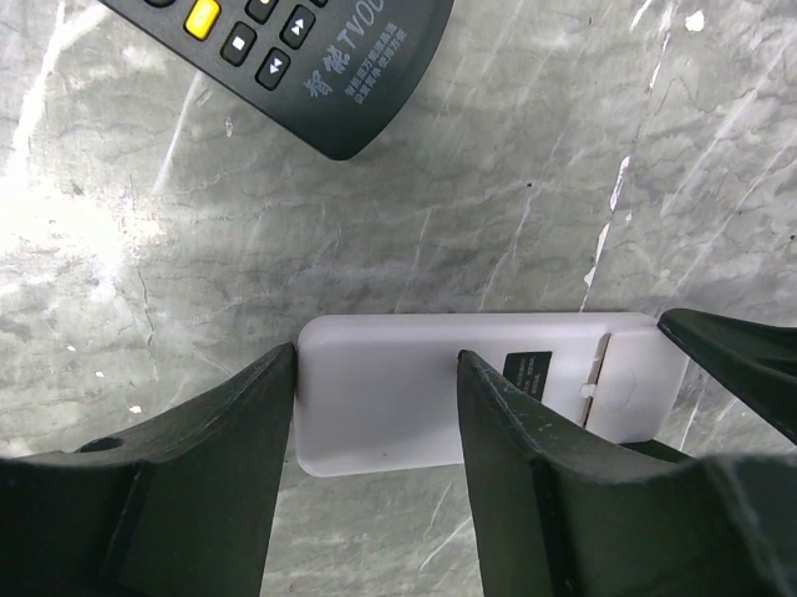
- L/R offset from the jaws to the black remote (mm; positive means right): -9
- remaining stroke from fingertips to the black remote (mm): 23
- range to the black label from gripper tips (mm): 50
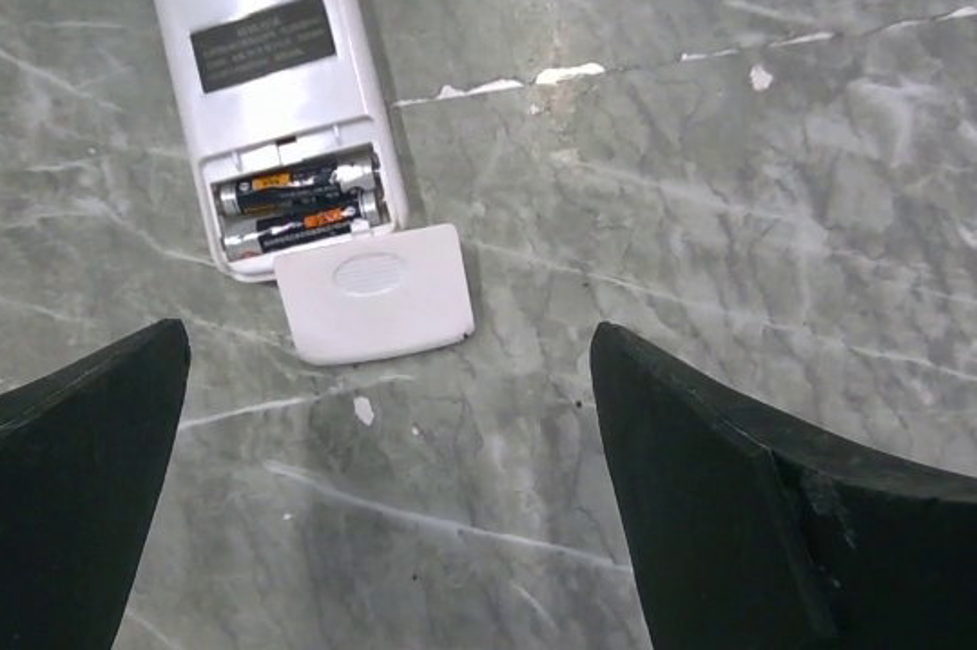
- L/R offset from the jaws to the black label located at [281, 37] (mm; count right as positive): -29
- remaining stroke from fingertips to the black label located at [281, 37] (mm): 81
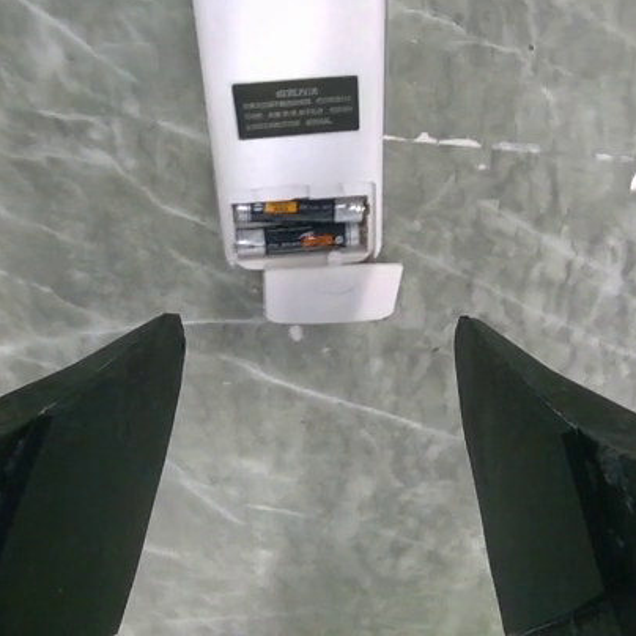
- L/R offset from the jaws to the black label located at [296, 107] (mm; positive means right): -7
- remaining stroke from fingertips to the black label located at [296, 107] (mm): 70
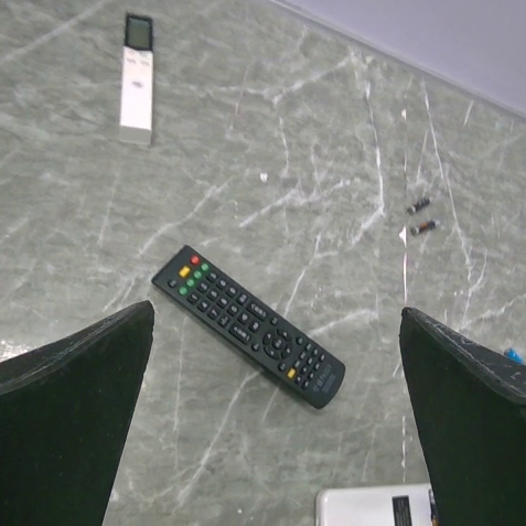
- L/R offset from the jaws to the black label (mm; count right as positive): +98
- remaining stroke from fingertips to the black remote located at [190, 278] (mm): 148
